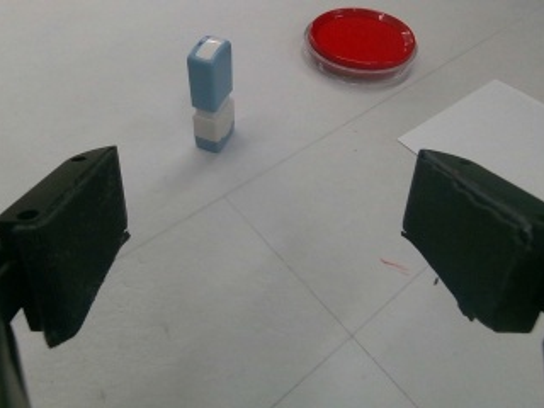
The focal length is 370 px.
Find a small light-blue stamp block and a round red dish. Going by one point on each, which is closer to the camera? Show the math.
Small light-blue stamp block: pixel (209, 55), depth: about 17.1 cm
Round red dish: pixel (359, 39), depth: about 26.2 cm
Depths: 17.1 < 26.2
Closer to the camera: small light-blue stamp block
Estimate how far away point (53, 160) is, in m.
0.207
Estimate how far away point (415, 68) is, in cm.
26.4
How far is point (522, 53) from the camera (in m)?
0.277
